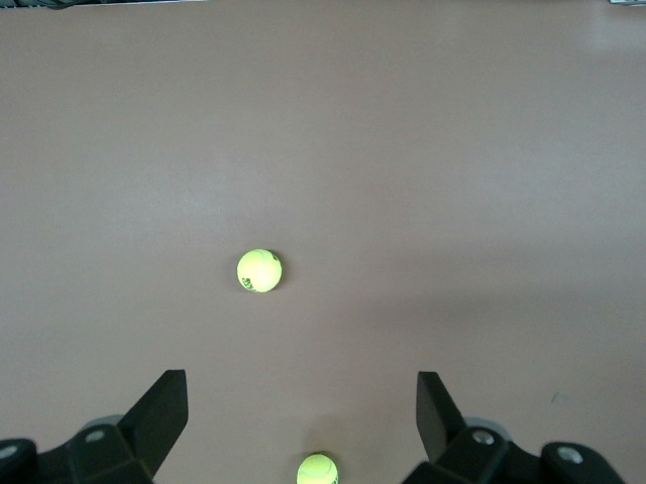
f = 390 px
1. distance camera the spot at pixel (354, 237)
Roughly 0.647 m.
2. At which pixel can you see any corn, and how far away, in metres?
Can't see any corn.
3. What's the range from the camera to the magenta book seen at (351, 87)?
Not in frame.
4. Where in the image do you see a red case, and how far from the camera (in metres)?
Not in this picture.
